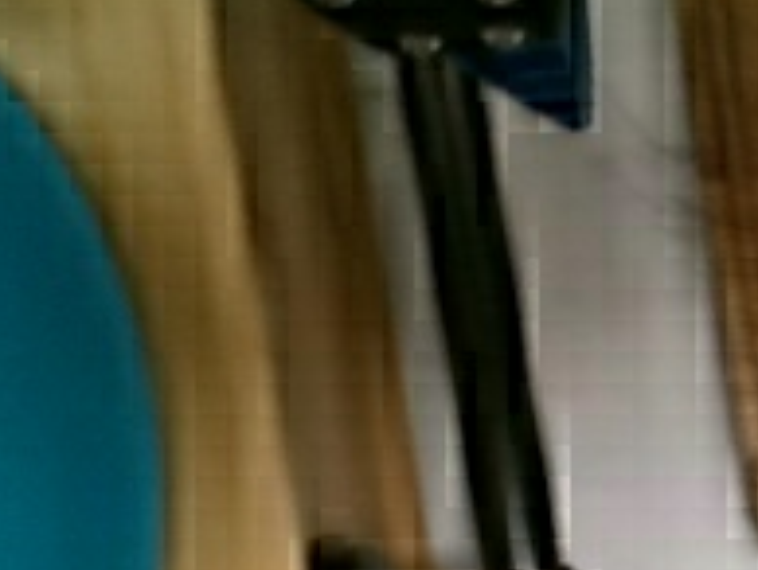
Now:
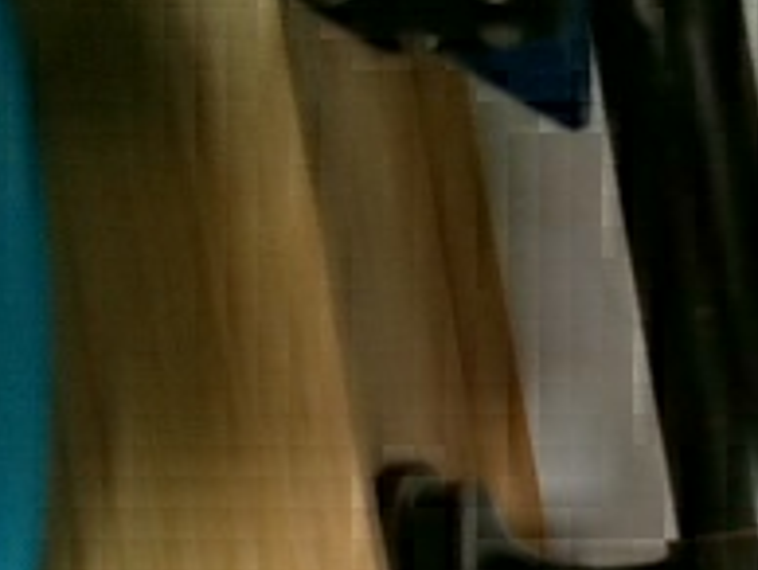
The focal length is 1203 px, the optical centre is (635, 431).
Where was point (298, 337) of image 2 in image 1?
[264, 496]
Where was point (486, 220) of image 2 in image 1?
[393, 375]
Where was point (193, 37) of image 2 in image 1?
[214, 352]
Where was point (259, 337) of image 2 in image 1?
[245, 496]
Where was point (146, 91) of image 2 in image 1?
[191, 378]
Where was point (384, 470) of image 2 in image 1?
[310, 553]
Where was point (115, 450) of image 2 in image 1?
[176, 550]
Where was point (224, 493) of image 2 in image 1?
out of view
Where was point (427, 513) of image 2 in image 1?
out of view
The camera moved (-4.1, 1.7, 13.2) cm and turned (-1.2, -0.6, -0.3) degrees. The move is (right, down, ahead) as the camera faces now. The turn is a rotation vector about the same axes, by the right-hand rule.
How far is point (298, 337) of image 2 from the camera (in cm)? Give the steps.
Same point in image 1: (264, 496)
Lens distortion: small
Without the rotation = (264, 496) rotated by (1.2, 0.6, 0.3) degrees = (278, 469)
Parallax in y = 469 − 337 = 132 px
Pixels from centre = 469 − 431 = 38 px
Depth = (focal length × move down − pixels from centre × move ahead) ÷ parallax = (1203 × 1.7 − 38 × 13.2) ÷ 132 = (2045.1 − 501.6) ÷ 132 = 1543.5 ÷ 132 = 11.7 cm
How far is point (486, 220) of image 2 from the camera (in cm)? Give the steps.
Same point in image 1: (393, 375)
Lens distortion: small
Without the rotation = (393, 375) rotated by (1.2, 0.6, 0.3) degrees = (406, 349)
Parallax in y = 349 − 220 = 129 px
Pixels from centre = 349 − 431 = -82 px
Depth = (focal length × move down − pixels from centre × move ahead) ÷ parallax = (1203 × 1.7 − (-82) × 13.2) ÷ 129 = (2045.1 − (-1082.4)) ÷ 129 = 3127.5 ÷ 129 = 24.2 cm
